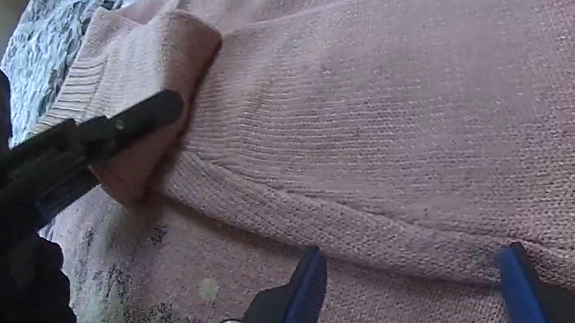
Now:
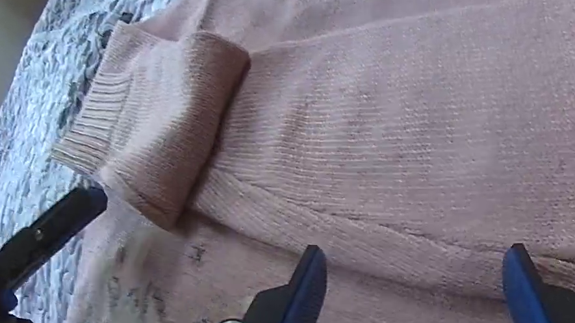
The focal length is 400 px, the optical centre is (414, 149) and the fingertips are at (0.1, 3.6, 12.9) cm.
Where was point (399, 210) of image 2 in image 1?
[357, 187]
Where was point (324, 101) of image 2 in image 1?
[288, 78]
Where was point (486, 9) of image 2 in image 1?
out of view
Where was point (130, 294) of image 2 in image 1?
[94, 278]
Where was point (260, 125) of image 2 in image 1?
[225, 103]
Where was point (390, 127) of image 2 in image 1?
[352, 102]
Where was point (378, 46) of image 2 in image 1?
[345, 23]
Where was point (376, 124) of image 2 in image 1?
[338, 100]
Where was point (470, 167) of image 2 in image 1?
[431, 142]
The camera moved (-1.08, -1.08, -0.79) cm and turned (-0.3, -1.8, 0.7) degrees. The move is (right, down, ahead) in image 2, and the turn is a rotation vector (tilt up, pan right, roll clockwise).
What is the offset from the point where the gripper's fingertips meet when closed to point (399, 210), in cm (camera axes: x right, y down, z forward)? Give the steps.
In image 1: (357, 187)
Lens distortion: small
Corrected for the turn = (357, 187) rotated by (0.3, 1.8, -0.7) degrees = (370, 185)
Parallax in x = 370 - 399 = -29 px
Pixels from centre = 370 - 414 = -44 px
Depth = (focal length * move right - pixels from centre * move ahead) / parallax = (400 * (-1.08) - (-44) * (-0.79)) / (-29) = (-432 - 34.76) / (-29) = -466.76 / (-29) = 16.1 cm
Right of the camera = (x - centre x) * depth / focal length = (399 - 414) * 16.1 / 400 = -0.6 cm
Down from the camera = (y - centre y) * depth / focal length = (210 - 149) * 16.1 / 400 = 2.5 cm
Offset = (right, down, depth) - fingertips = (-0.6, 2.5, 16.1) - (0.1, 3.6, 12.9) = (-0.7, -1.1, 3.2) cm
Between the fingers? no
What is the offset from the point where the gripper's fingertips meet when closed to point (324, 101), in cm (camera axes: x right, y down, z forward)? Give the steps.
In image 1: (288, 78)
Lens distortion: too large to triangulate
Depth ≈ 19.7 cm
Right of the camera ≈ -4.5 cm
Down from the camera ≈ -2.5 cm
Offset = (right, down, depth) - fingertips = (-4.5, -2.5, 19.7) - (0.1, 3.6, 12.9) = (-4.6, -6.1, 6.8) cm
Between the fingers? no
